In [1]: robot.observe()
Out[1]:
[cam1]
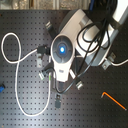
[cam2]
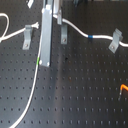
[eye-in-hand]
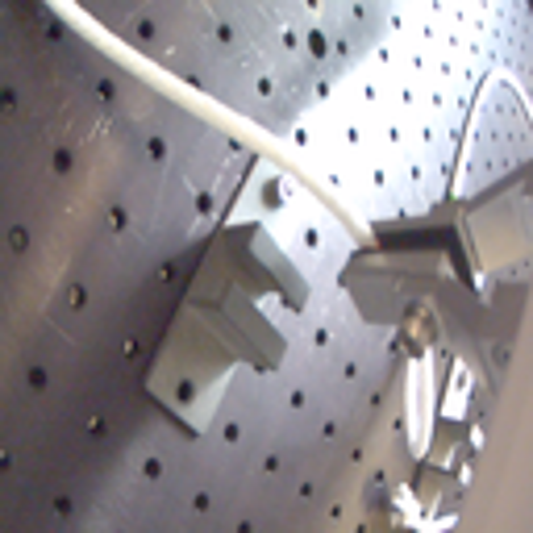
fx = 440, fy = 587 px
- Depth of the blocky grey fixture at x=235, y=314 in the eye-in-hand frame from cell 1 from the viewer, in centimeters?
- 13.9 cm
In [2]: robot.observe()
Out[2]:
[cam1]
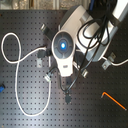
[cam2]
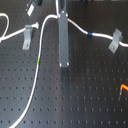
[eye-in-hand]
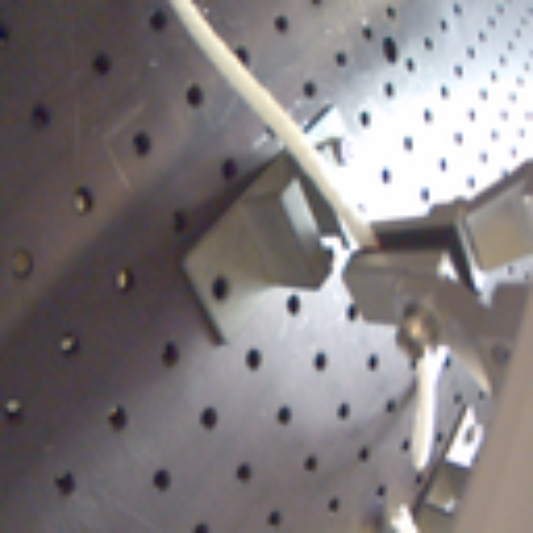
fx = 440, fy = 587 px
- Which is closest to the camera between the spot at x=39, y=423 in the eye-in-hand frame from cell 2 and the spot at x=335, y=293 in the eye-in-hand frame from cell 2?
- The spot at x=39, y=423 in the eye-in-hand frame from cell 2
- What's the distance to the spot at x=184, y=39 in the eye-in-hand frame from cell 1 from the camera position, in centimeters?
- 15.9 cm
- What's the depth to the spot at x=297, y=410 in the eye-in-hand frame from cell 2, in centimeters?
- 18.1 cm
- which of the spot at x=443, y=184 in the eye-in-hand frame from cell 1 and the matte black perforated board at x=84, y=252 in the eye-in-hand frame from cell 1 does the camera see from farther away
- The spot at x=443, y=184 in the eye-in-hand frame from cell 1
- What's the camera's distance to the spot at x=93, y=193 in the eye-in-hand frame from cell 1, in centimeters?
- 13.9 cm
